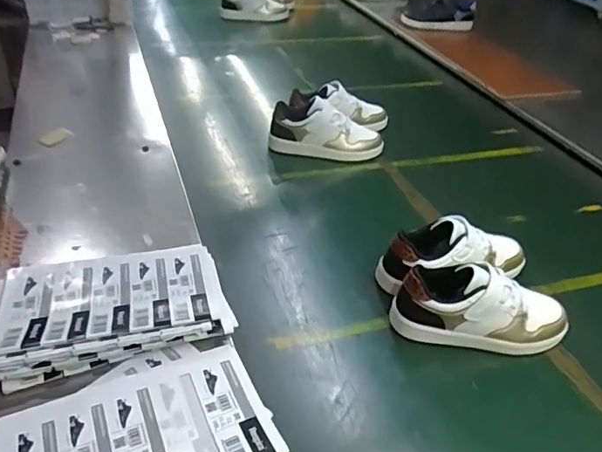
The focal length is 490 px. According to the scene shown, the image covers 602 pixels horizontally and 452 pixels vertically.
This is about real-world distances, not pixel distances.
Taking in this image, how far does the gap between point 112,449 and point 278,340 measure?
0.717 feet

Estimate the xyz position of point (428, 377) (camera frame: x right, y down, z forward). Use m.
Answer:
(0.149, 0.176, 0.577)

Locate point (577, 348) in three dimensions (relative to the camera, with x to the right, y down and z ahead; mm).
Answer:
(413, 184, 751)

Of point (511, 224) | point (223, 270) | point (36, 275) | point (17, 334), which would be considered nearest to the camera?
point (17, 334)

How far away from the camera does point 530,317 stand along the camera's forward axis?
1.951ft

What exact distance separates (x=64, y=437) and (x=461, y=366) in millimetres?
433

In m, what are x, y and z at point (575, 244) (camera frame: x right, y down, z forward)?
(0.427, 0.029, 0.782)

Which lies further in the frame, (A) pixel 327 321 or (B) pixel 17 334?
(A) pixel 327 321

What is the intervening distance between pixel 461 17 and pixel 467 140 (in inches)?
22.08

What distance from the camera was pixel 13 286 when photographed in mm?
563

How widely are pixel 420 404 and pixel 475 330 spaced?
111 mm

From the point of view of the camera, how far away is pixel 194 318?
0.532m

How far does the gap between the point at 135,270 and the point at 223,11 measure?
1150 mm

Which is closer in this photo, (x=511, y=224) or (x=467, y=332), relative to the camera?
(x=467, y=332)

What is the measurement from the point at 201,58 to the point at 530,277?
101.4cm

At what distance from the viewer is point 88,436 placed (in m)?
0.437

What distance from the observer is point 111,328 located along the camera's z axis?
1.695 ft

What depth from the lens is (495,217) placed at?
0.819 m

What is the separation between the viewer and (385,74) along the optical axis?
1.456 m

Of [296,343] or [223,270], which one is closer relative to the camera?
[296,343]

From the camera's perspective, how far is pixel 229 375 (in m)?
0.500

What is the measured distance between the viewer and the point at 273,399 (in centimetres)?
51.7

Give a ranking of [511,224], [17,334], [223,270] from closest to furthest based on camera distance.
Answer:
[17,334], [223,270], [511,224]
